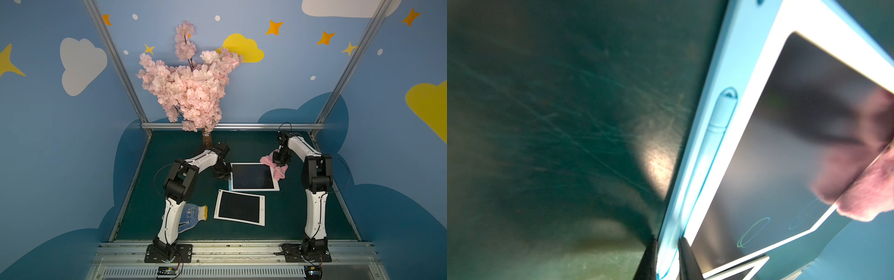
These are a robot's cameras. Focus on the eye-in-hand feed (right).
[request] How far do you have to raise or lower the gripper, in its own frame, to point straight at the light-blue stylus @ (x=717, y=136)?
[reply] The vertical component of the light-blue stylus @ (x=717, y=136)'s offset from the gripper axis, in the wrist image, is 0.061 m up.
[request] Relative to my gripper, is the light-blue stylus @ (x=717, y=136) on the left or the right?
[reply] Relative to the gripper, the light-blue stylus @ (x=717, y=136) is on the right.
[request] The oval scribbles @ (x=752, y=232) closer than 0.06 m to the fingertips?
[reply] Nope
